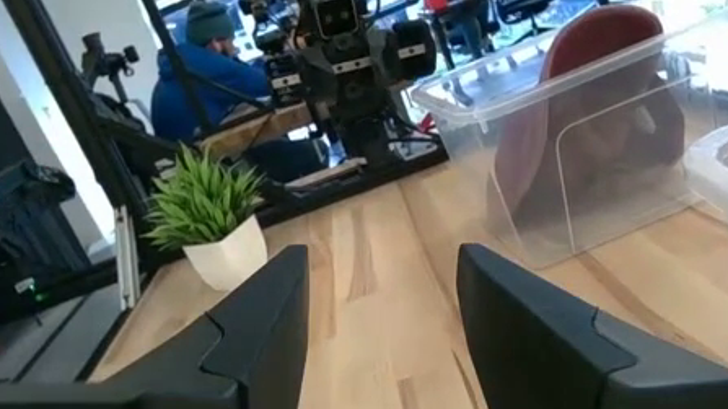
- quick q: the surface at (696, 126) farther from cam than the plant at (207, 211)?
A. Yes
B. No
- B
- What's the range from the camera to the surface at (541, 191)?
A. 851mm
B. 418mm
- B
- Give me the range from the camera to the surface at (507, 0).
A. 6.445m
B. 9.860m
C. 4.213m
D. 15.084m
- C
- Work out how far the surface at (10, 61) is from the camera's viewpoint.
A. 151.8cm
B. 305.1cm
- B
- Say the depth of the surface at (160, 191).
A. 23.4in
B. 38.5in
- A
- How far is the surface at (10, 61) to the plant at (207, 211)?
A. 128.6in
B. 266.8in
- A
